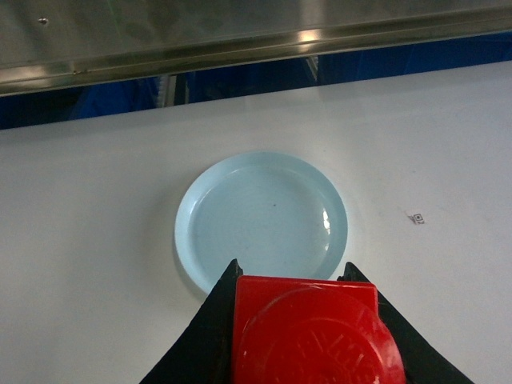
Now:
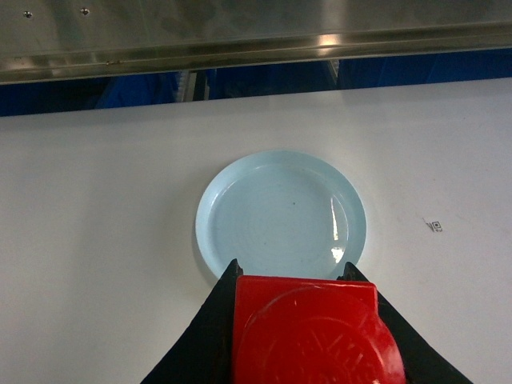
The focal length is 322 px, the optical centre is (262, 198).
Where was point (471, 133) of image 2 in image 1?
[449, 122]
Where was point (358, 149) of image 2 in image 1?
[336, 145]
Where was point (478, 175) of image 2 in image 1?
[457, 164]
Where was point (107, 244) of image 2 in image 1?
[86, 259]
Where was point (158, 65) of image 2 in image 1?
[126, 72]
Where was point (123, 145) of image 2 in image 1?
[98, 155]
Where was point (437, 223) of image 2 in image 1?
[419, 215]
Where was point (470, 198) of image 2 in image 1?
[450, 188]
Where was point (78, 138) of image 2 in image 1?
[52, 151]
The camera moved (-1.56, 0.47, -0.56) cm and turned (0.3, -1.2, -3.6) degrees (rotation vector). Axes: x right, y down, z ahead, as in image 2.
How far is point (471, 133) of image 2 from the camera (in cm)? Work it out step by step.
Same point in image 1: (449, 122)
Lens distortion: small
Corrected for the turn = (449, 122) rotated by (-0.3, 1.2, 3.6) degrees = (462, 135)
Disparity in x = 462 − 471 = -9 px, too small to triangulate
Depth ≈ 43.2 cm
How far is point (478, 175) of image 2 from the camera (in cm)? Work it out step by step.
Same point in image 1: (457, 164)
Lens distortion: small
Corrected for the turn = (457, 164) rotated by (-0.3, 1.2, 3.6) degrees = (468, 178)
Disparity in x = 468 − 478 = -10 px
Pixels from centre = 468 − 262 = 206 px
Depth = (focal length × move right − pixels from centre × move ahead) ÷ disparity = (322 × (-1.56) − 206 × (-0.56)) ÷ (-10) = (-502.32 − (-115.36)) ÷ (-10) = -386.96 ÷ (-10) = 38.7 cm
